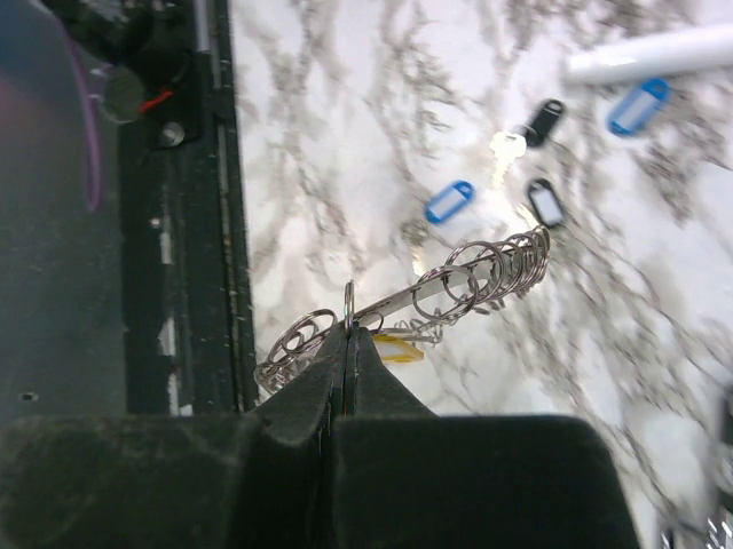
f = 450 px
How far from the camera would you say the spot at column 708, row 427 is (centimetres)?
The spot at column 708, row 427 sits about 32.1 cm away.

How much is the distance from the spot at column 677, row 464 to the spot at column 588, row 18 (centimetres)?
approx 37.5 cm

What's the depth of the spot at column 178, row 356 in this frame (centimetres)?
Around 45.3 cm.

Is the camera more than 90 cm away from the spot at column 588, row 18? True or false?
false

